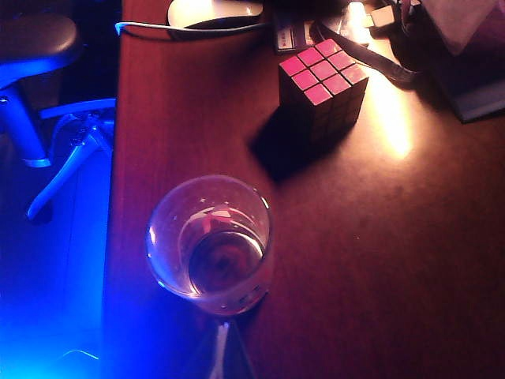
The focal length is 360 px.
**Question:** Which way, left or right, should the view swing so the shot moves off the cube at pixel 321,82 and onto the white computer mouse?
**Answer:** left

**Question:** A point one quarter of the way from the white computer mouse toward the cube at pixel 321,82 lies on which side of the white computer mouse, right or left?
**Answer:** right

